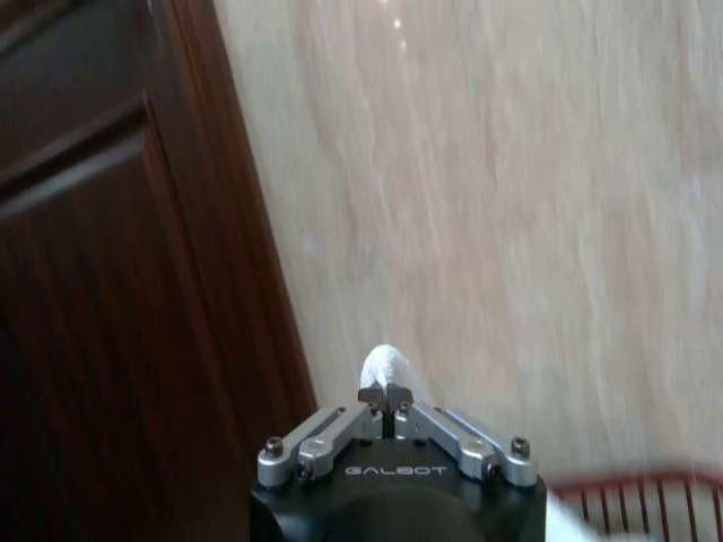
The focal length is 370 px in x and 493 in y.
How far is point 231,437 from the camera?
62.4 cm

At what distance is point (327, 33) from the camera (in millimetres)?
386

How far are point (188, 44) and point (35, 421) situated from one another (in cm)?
68.7

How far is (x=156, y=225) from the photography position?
1.914 ft

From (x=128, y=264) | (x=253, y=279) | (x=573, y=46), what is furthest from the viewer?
(x=128, y=264)

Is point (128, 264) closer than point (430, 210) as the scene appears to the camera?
No

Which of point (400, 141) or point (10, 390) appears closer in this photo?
point (400, 141)

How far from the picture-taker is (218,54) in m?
0.392

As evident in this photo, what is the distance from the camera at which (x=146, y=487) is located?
26.91 inches

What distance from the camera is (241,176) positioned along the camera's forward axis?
41.2 cm

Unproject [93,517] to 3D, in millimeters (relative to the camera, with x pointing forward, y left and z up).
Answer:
(721, 548, -360)

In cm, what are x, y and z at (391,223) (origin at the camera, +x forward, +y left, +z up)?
(40.5, -2.7, 4.6)

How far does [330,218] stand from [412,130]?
0.117m

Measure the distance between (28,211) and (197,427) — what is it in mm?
411

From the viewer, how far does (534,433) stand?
0.409 m

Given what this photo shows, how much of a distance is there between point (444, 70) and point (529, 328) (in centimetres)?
22.2

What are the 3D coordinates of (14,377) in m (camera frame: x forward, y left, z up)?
(0.708, 0.693, -0.147)

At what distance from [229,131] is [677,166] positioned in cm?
45.2

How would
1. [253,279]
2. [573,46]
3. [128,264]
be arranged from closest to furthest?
[573,46] < [253,279] < [128,264]

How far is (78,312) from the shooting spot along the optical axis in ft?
2.119

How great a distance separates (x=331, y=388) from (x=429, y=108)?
0.886ft

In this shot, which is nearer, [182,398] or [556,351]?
[556,351]

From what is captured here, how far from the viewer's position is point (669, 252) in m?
0.354
